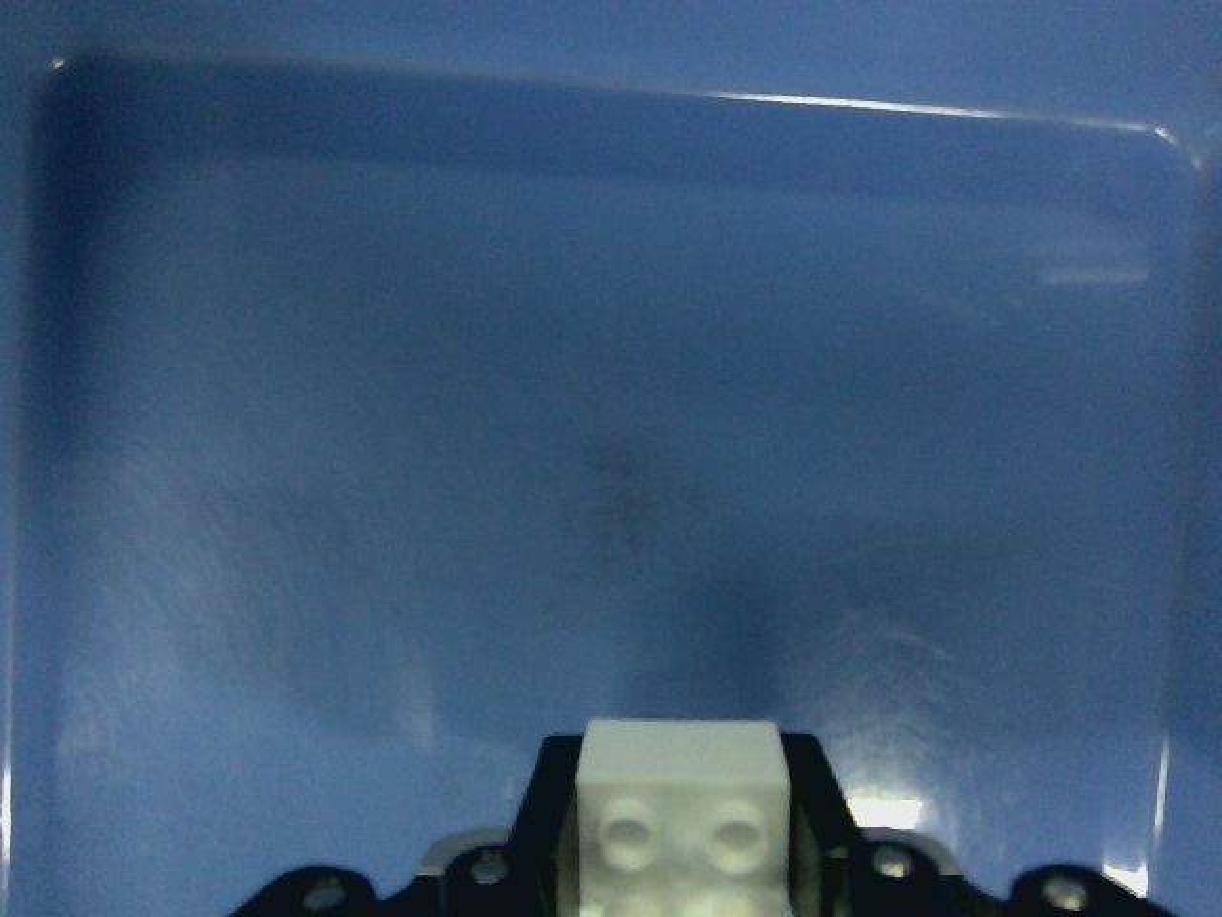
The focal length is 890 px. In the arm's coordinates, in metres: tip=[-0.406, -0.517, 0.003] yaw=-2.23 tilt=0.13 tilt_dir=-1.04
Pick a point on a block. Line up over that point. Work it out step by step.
Block: at (680, 801)
Going straight down, the gripper lands at: (684, 779)
Offset right in the image ≈ -0.003 m
Offset up in the image ≈ 0.008 m (as if seen from straight overhead; perspective puts the point's pixel below the landing spot)
Image right, in the arm's axes = (cos(yaw), sin(yaw)) = (cos(-2.23), sin(-2.23)) = (-0.612, -0.790)
Image up, in the arm's axes = (-sin(yaw), cos(yaw)) = (0.790, -0.612)
Move = offset right × image right + offset up × image up = -0.003 × (-0.612, -0.790) + 0.008 × (0.790, -0.612) = (0.008, -0.003) m
Target = tip + move = (-0.406, -0.517) + (0.008, -0.003) = (-0.398, -0.520) m
Distance to move = √(0.008² + (-0.003)²) = 0.009 m
Lined up before the move (within 0.02 m)? 0.009 < 0.02, so yes
